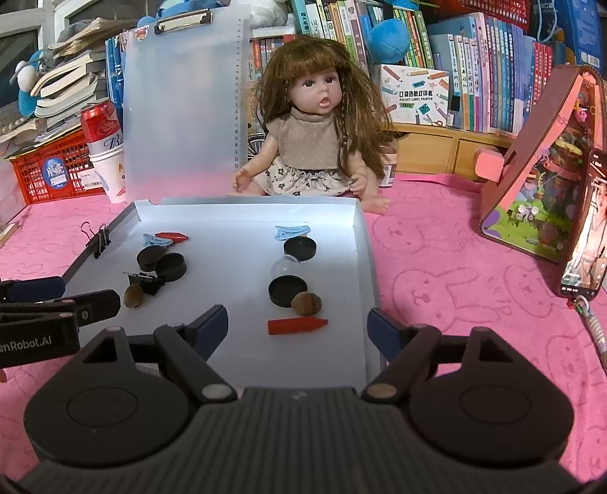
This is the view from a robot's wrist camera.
The spot at 205,49 is farther from the camera than the spot at 254,310 by 4 in.
From the viewpoint of this photo, the spot at 514,256 is 11 in away.
The camera's distance to the spot at 391,21 comes out to 13 in.
